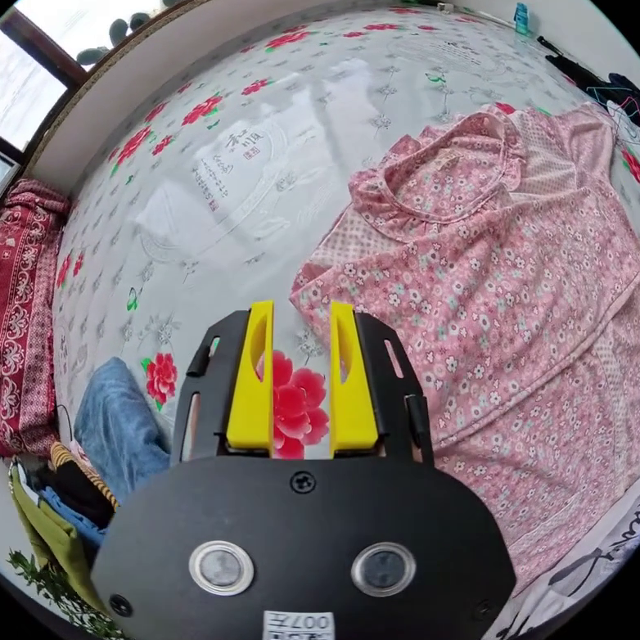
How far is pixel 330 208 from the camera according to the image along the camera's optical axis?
10.25 inches

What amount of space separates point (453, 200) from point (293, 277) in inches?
8.03

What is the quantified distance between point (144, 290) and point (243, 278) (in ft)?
0.693

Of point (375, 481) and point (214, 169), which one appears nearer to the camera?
point (375, 481)

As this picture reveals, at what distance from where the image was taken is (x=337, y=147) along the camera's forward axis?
277mm

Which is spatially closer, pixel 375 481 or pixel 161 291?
pixel 375 481

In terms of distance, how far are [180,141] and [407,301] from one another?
0.641m

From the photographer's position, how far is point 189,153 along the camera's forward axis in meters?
0.376

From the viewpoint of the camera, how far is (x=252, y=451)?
6.2cm

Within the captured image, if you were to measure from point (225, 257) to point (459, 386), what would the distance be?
1.021ft

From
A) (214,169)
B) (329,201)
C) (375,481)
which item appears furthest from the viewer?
(214,169)

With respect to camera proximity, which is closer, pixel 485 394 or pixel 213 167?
pixel 485 394

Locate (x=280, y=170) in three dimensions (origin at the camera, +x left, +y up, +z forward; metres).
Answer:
(0.057, 0.220, 0.293)

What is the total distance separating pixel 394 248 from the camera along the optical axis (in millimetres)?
221

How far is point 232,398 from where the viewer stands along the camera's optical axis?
0.234ft

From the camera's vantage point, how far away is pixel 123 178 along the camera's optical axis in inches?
18.11

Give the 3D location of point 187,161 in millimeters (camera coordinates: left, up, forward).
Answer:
(284, 336, 370)

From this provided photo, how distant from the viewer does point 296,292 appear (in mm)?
229

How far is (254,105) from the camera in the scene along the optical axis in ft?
1.173

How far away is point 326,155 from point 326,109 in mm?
135

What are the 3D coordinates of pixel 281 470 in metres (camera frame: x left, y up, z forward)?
(0.009, -0.038, 0.051)

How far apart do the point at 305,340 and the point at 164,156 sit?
59.5cm

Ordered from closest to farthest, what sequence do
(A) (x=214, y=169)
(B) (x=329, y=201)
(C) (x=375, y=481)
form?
(C) (x=375, y=481) → (B) (x=329, y=201) → (A) (x=214, y=169)
